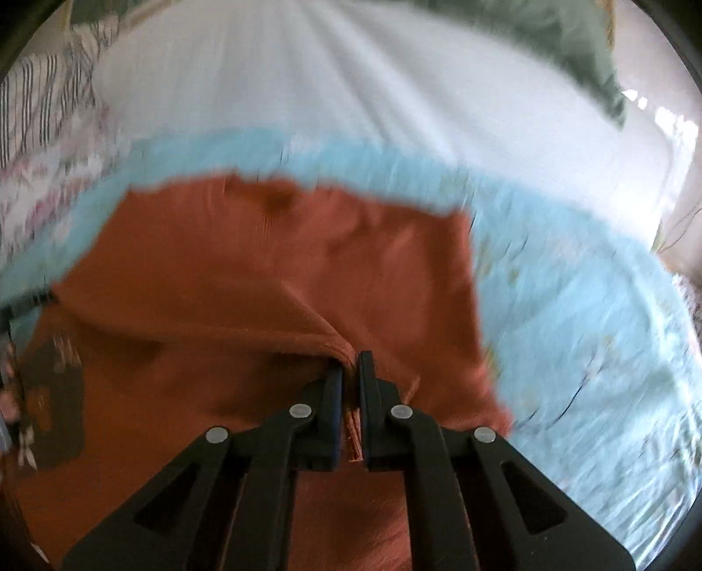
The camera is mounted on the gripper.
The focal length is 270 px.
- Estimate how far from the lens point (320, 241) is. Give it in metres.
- 0.244 m
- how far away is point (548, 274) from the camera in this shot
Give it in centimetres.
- 21.5 cm
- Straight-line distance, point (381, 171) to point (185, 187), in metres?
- 0.266 m
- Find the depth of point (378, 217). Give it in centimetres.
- 26.3 cm
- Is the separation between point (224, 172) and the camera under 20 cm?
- nope
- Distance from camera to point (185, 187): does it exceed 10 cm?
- yep
